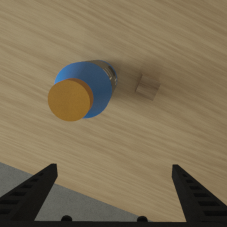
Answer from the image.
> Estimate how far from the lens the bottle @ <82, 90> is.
134mm
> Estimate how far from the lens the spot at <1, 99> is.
278mm
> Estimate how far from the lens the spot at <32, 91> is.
270mm
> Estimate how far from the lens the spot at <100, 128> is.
278mm
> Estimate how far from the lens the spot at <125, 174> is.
297mm
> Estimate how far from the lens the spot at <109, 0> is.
228mm
